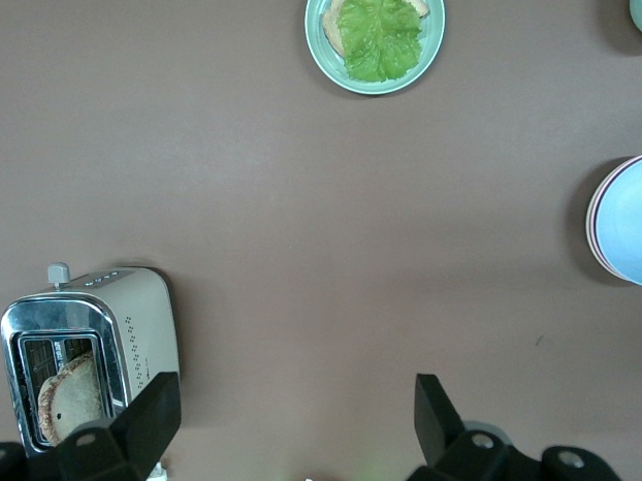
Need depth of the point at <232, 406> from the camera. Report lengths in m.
It's about 0.691 m away.
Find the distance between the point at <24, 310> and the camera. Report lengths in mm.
Looks like 499 mm.
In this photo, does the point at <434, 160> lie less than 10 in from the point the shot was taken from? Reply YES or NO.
NO
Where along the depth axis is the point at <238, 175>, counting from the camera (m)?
It's roughly 0.633 m from the lens.
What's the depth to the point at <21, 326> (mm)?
Estimated at 501 mm.
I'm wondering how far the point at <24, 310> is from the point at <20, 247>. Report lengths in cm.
My estimate is 22.3 cm.
